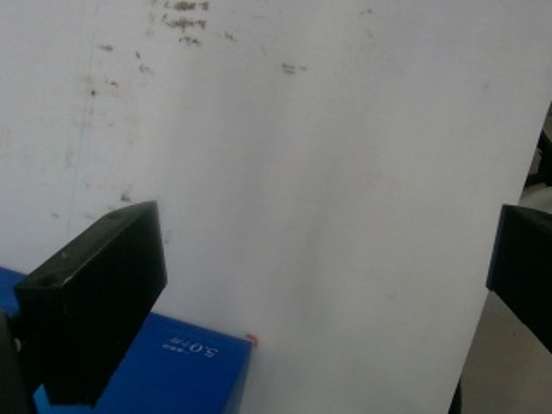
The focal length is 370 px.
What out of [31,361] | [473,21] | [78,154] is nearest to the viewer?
[31,361]

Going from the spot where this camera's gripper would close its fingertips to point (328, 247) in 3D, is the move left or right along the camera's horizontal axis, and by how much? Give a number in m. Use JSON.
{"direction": "right", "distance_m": 0.021}

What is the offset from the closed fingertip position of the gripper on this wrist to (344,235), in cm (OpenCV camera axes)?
(3.1, 1.2, 13.5)

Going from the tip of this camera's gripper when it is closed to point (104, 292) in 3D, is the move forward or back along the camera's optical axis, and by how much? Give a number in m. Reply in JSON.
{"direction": "back", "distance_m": 0.037}

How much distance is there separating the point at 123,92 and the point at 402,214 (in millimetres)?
205

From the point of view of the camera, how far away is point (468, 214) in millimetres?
235

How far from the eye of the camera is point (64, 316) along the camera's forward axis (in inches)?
2.54

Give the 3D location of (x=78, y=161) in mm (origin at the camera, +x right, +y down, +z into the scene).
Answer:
(-140, -32, 268)

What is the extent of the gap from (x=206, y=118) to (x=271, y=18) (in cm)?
7.6

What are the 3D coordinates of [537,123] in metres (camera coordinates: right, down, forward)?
(0.160, -0.051, 0.222)

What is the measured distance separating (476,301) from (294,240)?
0.13 m

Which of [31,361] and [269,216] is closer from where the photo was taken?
[31,361]

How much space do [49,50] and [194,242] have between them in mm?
166

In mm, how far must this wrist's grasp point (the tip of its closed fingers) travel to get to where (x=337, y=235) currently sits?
139

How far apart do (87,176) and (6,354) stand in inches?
9.41

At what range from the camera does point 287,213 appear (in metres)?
0.25

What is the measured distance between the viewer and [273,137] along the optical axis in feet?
0.81

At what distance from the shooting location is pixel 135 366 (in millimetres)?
218

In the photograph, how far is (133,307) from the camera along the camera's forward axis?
0.282 ft

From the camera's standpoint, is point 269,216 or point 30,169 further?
point 30,169

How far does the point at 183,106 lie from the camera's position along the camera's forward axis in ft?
0.83

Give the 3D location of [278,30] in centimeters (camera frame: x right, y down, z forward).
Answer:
(0.2, -11.3, 23.7)

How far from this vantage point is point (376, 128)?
236 mm

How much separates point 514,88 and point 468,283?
12.5 cm

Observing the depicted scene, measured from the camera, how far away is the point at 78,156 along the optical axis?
0.27m

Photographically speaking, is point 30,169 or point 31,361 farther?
point 30,169

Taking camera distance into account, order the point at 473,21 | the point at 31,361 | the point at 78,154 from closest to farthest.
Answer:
the point at 31,361
the point at 473,21
the point at 78,154
